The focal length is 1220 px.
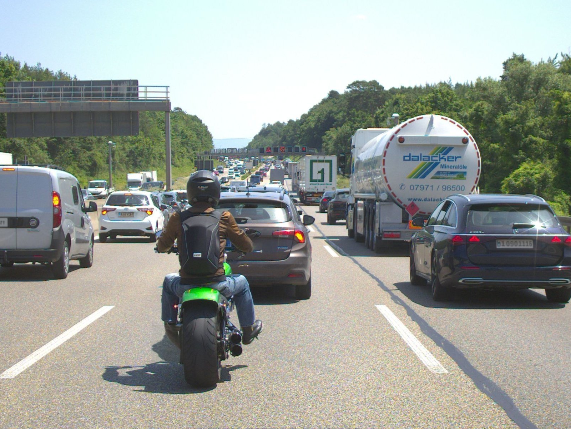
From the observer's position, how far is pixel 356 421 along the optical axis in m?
8.21

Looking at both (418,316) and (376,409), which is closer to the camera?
(376,409)

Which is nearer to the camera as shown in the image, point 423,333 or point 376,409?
point 376,409

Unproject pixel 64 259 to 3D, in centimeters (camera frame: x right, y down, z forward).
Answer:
(-359, 72, 1987)

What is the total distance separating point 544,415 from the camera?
8.38 meters

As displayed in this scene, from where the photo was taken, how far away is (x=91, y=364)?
35.0 ft

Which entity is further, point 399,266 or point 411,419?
point 399,266

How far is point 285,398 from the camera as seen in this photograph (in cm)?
894

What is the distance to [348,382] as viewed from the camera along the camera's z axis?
9684 millimetres

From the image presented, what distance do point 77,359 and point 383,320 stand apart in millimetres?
4612

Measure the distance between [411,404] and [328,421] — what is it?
38.5 inches

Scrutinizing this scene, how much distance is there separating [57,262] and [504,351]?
10.3m

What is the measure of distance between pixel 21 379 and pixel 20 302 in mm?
6754

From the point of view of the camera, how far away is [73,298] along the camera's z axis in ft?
55.3

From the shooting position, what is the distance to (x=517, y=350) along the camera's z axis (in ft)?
38.9

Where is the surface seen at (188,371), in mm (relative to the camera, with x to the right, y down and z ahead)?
(-720, 1149, 9052)

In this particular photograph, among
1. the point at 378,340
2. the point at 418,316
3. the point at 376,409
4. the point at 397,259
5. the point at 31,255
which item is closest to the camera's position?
the point at 376,409

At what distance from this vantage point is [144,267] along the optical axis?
923 inches

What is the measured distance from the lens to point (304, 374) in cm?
1015

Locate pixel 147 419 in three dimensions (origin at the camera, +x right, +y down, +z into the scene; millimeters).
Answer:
(-924, 1359, 8185)

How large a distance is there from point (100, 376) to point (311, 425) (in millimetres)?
2575

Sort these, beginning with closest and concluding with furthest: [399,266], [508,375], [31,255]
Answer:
[508,375] → [31,255] → [399,266]

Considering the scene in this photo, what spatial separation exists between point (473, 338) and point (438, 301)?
13.5ft
